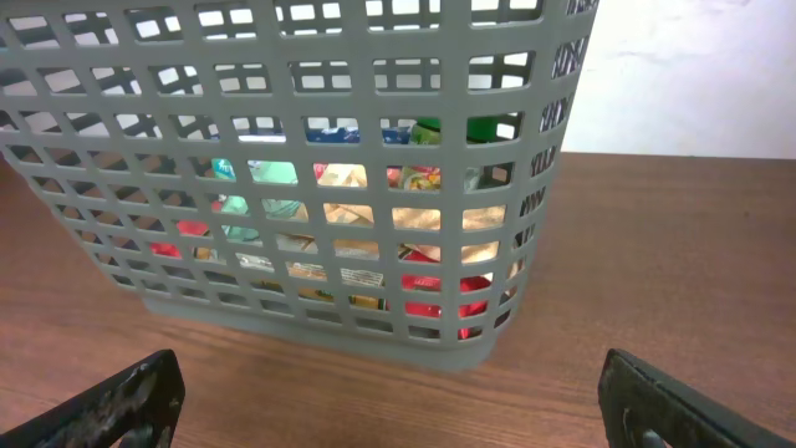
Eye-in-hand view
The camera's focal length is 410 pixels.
**can u tell if the basket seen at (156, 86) is left or right of gripper**
Left.

**Homework: in the wrist camera image, how far above or below the gripper axis is the basket?**
5.2 centimeters up.

**Along the approach direction, how far is the basket past the fingertips?**
11.6 centimeters.

